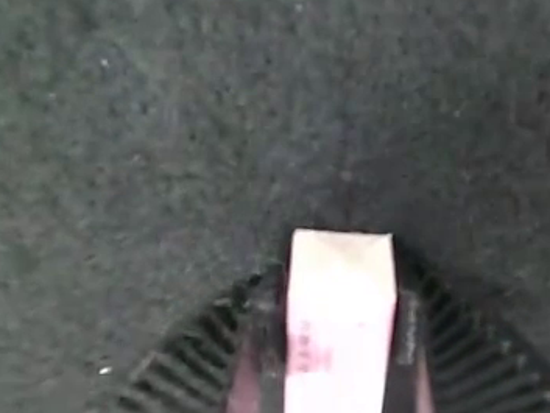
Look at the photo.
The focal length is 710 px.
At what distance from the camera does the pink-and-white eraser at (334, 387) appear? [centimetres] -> 12.5 cm.
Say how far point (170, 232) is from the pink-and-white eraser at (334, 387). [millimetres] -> approx 39 mm
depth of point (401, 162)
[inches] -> I'd estimate 4.1 in.
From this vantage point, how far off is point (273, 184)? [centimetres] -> Its depth is about 11.1 cm.
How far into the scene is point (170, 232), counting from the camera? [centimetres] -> I'd say 12.0 cm.
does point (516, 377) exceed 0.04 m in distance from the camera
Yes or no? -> Yes
